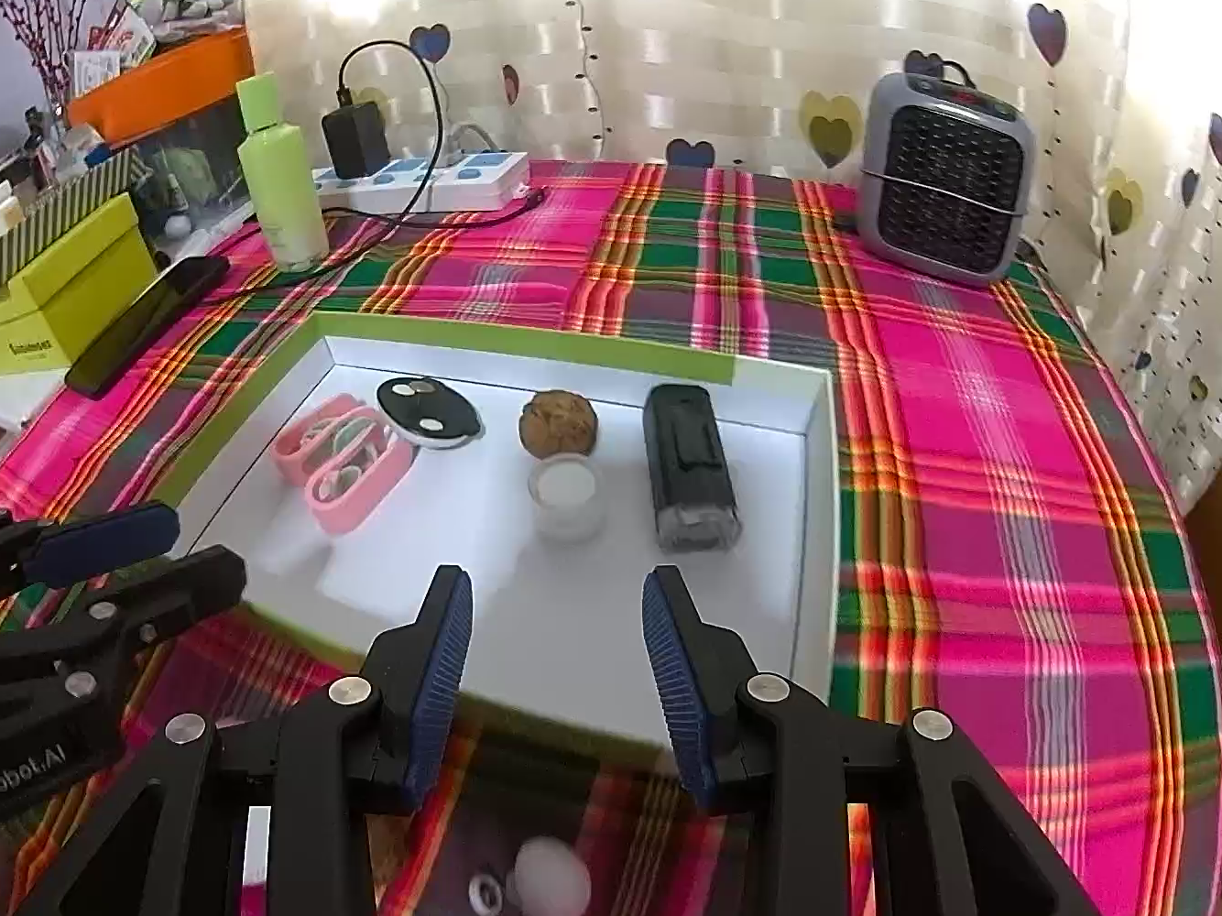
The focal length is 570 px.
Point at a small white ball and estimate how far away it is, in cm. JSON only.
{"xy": [548, 886], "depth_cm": 10.4}
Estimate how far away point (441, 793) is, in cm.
13.9
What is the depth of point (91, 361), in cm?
32.5
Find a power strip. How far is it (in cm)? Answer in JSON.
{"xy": [487, 179], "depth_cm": 39.7}
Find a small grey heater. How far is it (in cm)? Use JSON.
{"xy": [950, 154], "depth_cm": 24.4}
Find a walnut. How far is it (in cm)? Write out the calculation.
Location: (558, 423)
Edge pixels: (519, 424), (596, 424)
Size in pixels = 596 - 519 = 77 px
True size ~ 2.9 cm
Distance = focal length * true size / size in pixels = 570 * 2.9 / 77 = 21.5 cm
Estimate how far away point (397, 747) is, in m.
0.07
